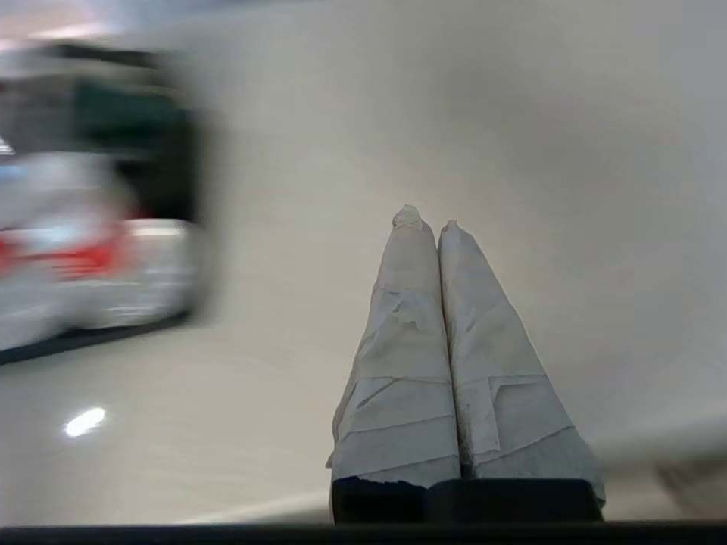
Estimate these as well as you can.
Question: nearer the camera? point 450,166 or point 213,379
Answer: point 213,379

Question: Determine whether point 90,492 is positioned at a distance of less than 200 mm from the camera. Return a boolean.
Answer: false

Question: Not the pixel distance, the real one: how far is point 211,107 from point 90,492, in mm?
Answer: approx. 338 mm

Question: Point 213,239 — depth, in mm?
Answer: approx. 385 mm

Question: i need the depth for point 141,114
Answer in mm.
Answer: approx. 394 mm

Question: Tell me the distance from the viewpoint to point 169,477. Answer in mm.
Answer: approx. 293 mm

